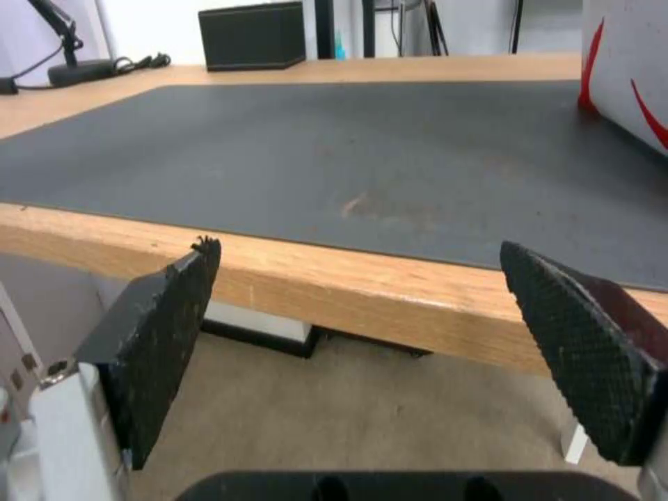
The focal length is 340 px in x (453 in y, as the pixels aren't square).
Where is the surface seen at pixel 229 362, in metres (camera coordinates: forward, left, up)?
(1.239, 0.384, -0.316)

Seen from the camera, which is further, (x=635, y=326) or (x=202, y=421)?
(x=202, y=421)

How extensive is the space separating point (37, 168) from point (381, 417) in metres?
0.936

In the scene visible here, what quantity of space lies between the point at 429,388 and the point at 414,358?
0.109 meters

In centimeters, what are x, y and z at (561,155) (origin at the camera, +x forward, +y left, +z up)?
(27.8, -18.7, 5.7)

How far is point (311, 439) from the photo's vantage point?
100.2 centimetres

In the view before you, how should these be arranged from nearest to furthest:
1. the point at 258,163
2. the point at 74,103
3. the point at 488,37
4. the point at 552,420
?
the point at 258,163 → the point at 74,103 → the point at 552,420 → the point at 488,37

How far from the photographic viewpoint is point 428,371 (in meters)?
1.152

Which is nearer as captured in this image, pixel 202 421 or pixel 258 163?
pixel 258 163

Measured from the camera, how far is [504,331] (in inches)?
6.39

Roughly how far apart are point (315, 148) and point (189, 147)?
0.472 feet

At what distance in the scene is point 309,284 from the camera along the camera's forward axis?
191mm

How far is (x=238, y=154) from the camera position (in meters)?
0.342

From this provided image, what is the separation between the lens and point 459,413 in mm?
1030

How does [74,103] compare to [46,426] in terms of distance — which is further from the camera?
[74,103]

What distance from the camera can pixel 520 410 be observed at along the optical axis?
1021mm

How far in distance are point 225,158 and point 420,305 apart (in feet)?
0.781

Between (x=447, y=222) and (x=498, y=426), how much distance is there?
96.7cm

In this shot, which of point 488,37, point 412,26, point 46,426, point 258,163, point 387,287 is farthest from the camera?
point 488,37

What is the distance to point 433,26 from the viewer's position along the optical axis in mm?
2452

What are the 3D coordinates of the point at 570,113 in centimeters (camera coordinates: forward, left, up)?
(35.6, -25.0, 10.6)

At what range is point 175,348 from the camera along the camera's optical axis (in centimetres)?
9.3

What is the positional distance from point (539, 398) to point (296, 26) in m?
1.056
